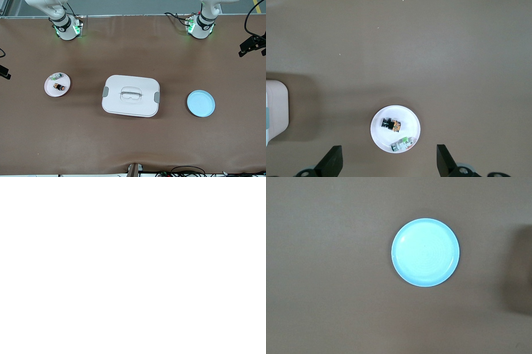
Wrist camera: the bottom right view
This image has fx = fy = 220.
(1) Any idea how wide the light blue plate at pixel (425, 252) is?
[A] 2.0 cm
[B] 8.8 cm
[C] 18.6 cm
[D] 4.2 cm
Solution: C
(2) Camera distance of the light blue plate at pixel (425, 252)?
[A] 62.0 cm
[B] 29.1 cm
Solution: A
